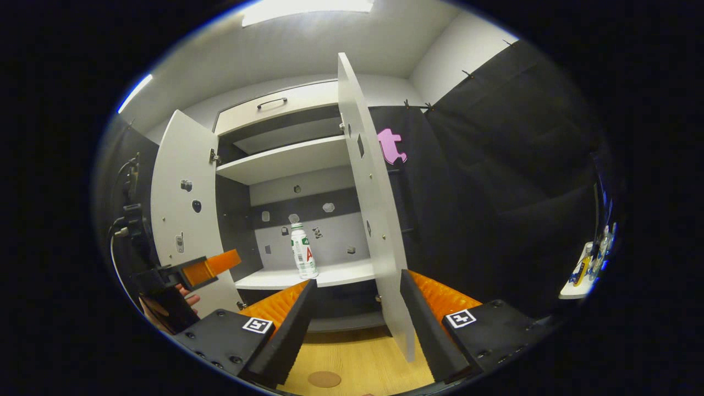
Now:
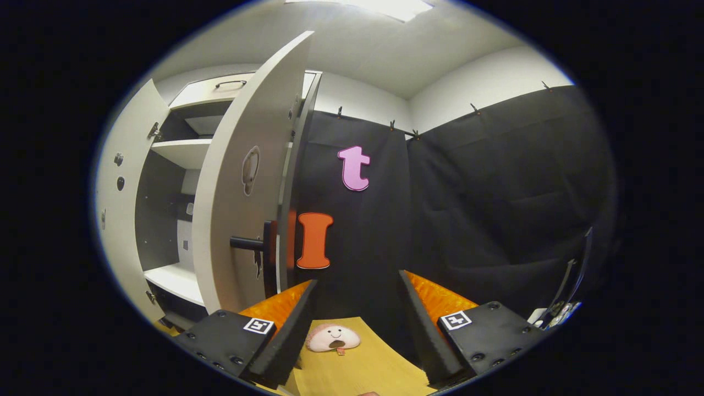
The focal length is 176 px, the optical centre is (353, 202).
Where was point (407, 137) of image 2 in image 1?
[423, 111]
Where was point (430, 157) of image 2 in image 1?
[449, 122]
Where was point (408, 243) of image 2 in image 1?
[457, 200]
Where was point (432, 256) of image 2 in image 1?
[480, 206]
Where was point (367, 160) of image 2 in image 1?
[399, 138]
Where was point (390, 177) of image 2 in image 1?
[423, 147]
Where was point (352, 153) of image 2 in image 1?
[384, 135]
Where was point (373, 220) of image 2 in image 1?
[422, 186]
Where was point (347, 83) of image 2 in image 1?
hidden
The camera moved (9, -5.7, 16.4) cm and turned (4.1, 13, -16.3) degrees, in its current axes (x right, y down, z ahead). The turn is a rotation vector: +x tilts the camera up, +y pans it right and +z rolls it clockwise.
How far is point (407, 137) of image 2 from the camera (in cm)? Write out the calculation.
Same point in image 1: (423, 111)
Lens distortion: too large to triangulate
Estimated depth ≈ 120.1 cm
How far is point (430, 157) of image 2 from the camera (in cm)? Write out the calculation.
Same point in image 1: (449, 122)
Lens distortion: too large to triangulate
Estimated depth ≈ 100.4 cm
